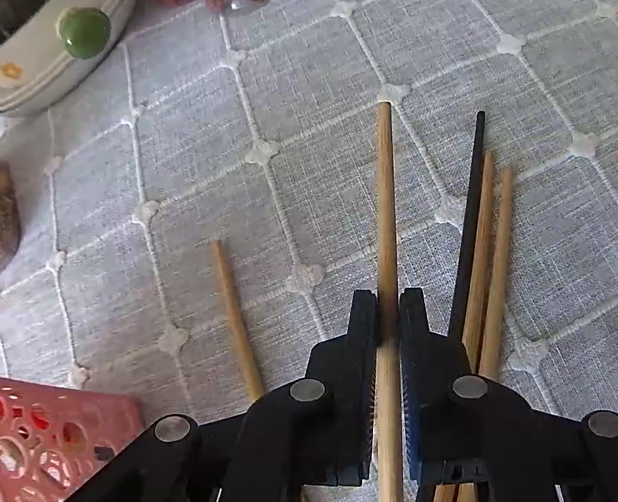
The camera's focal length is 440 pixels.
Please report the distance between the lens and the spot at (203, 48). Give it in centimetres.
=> 25.3 centimetres.
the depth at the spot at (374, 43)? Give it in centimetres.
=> 22.0 centimetres.
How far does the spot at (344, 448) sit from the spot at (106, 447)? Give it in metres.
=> 0.141 metres.
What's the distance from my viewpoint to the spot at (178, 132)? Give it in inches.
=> 9.4 inches.
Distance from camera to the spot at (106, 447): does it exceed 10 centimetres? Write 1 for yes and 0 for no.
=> 1
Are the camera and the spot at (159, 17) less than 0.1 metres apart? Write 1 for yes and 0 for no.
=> 0
